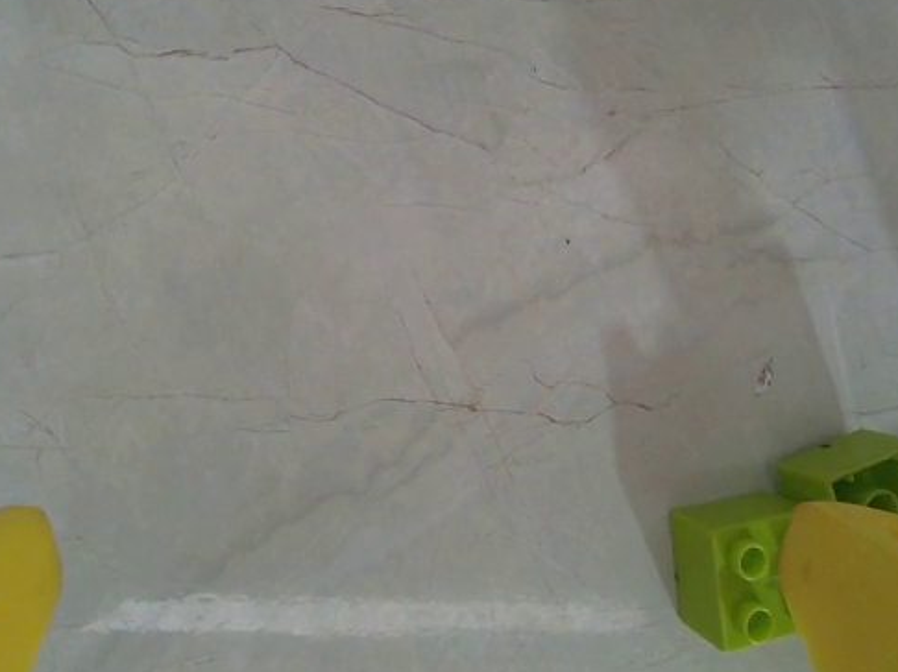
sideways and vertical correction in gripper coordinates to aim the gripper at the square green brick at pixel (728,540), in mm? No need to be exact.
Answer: right 80, down 70
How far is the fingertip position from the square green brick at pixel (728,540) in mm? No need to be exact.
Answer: 125
